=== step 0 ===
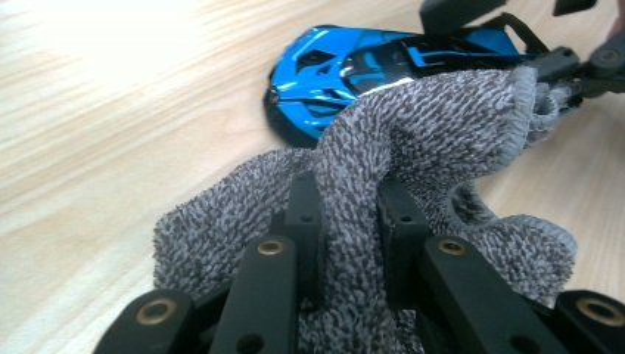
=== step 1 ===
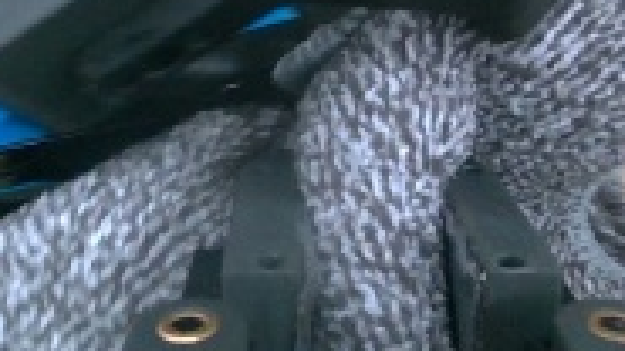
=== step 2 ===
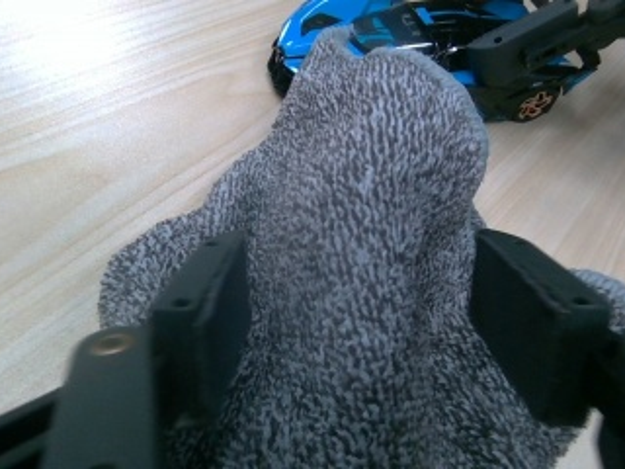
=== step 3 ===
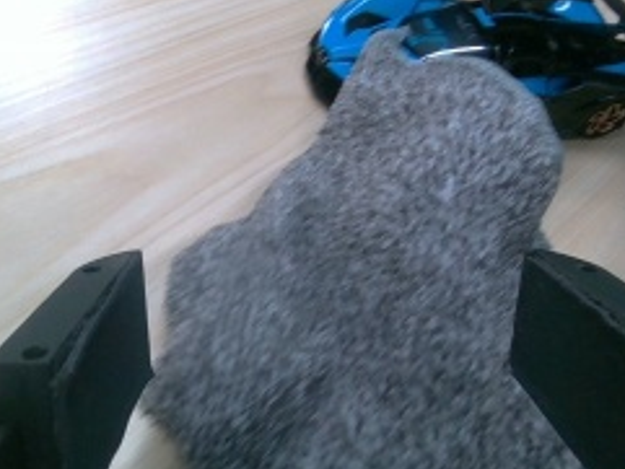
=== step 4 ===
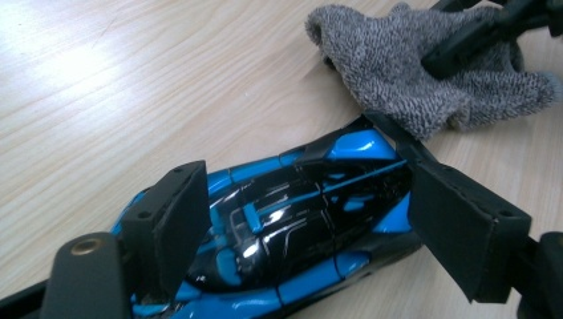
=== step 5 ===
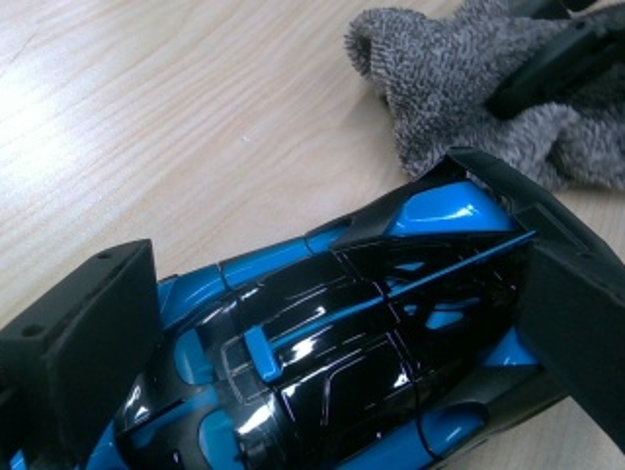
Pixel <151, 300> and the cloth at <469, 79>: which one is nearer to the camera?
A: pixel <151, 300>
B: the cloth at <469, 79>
A
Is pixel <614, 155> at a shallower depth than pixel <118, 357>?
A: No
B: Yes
A
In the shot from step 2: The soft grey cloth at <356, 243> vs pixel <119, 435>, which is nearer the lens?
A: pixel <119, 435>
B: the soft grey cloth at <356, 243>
A
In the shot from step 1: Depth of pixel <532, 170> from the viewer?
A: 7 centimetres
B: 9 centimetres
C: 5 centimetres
B
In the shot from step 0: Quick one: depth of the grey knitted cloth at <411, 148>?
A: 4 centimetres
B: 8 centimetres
B
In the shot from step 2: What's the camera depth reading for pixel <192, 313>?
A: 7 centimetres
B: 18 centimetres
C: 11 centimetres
A
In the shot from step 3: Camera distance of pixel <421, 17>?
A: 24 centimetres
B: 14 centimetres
A
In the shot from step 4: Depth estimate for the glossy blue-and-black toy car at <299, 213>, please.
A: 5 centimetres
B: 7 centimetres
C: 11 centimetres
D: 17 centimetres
C
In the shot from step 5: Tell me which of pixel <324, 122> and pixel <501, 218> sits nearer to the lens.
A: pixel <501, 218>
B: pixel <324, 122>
A
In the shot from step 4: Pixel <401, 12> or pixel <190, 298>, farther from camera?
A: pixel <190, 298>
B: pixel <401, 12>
B
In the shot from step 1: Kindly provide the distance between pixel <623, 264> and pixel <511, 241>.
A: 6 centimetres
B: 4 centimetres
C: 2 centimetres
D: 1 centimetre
B
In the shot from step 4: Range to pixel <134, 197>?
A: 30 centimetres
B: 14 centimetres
B
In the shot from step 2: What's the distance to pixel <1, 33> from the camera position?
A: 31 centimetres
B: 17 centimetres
B
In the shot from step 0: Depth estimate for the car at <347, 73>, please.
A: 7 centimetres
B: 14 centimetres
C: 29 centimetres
B
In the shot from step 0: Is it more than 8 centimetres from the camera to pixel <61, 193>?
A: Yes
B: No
A
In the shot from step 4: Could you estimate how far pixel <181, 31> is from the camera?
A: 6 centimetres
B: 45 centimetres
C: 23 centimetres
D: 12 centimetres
C
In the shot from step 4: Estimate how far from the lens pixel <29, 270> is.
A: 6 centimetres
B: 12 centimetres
B
